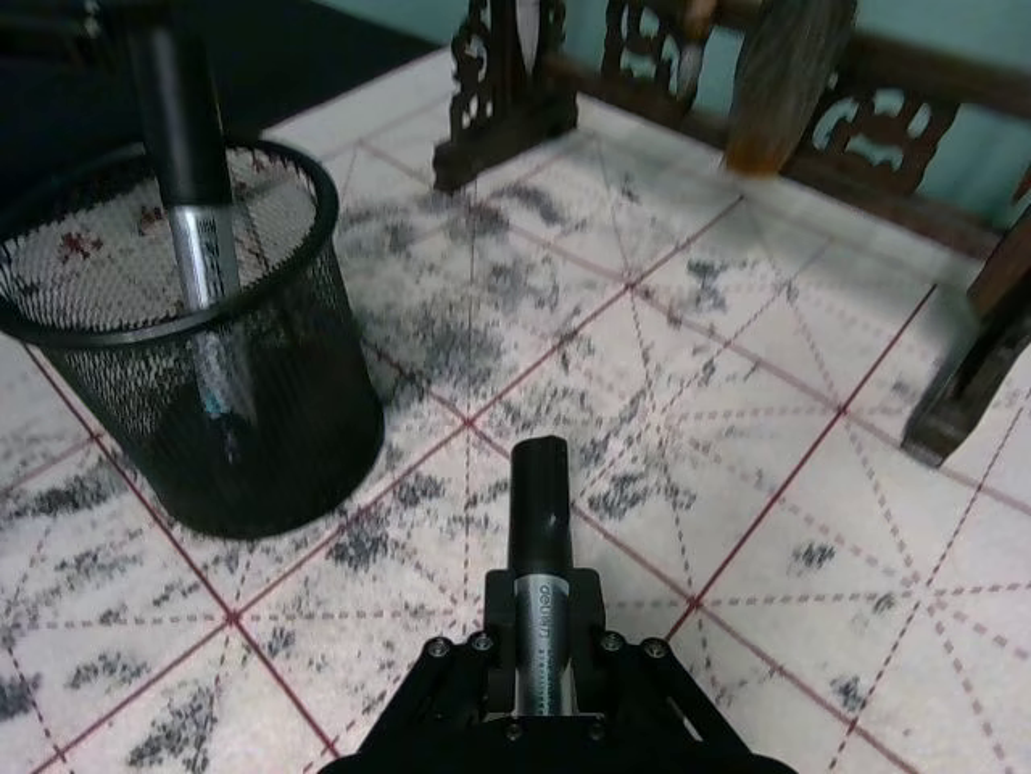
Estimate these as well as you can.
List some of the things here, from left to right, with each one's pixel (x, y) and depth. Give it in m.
- black mesh pen holder: [255, 413], 0.169 m
- wooden brush rack: [875, 131], 0.223 m

